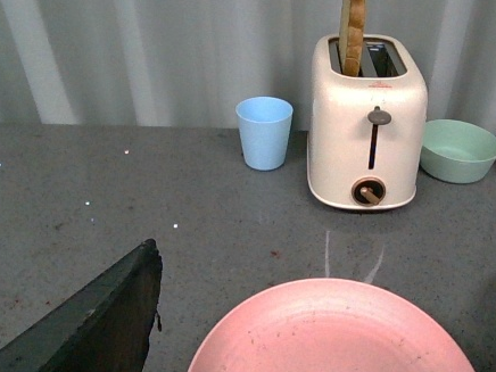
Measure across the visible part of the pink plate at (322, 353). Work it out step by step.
Real size ≈ 21.7 cm
Edge pixels: (197, 353), (462, 353)
Size in the image = 462 - 197 = 265 px
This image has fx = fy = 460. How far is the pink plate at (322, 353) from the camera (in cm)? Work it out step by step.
Depth = focal length · real size / size in the image = 460 · 21.7 / 265 = 37.7 cm
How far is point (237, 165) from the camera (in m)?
0.650
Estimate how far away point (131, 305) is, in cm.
8.3
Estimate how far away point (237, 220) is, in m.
0.548
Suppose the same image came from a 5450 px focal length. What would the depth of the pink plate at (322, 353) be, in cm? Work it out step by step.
Depth = focal length · real size / size in the image = 5450 · 21.7 / 265 = 446.3 cm
